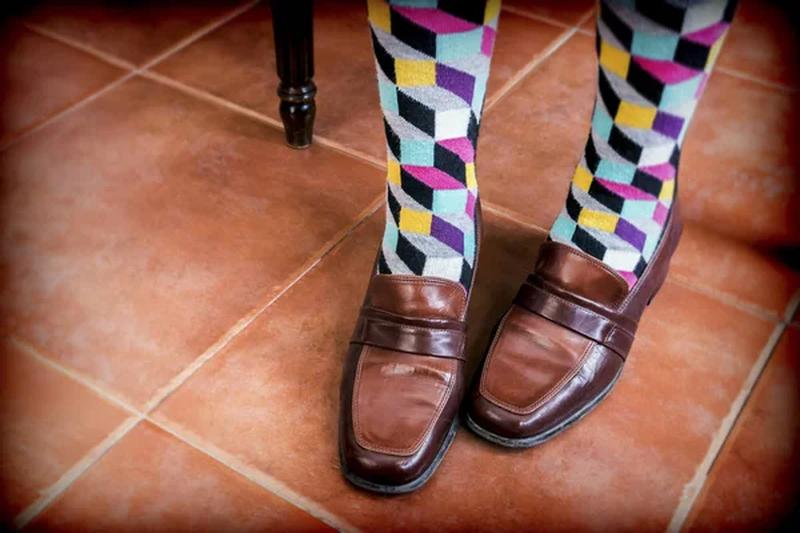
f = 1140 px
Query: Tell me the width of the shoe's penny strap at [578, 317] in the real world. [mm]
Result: I'd say 23 mm.
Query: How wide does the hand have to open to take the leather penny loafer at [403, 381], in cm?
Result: Just about 10.1 cm.
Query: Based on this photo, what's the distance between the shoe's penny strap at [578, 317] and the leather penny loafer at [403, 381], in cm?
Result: Around 15.9 cm.
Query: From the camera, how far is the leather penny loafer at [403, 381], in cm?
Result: It's about 93.3 cm away.
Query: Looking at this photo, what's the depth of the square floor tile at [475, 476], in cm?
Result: Close to 93.4 cm.
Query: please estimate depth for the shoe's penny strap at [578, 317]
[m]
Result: Close to 0.963 m.
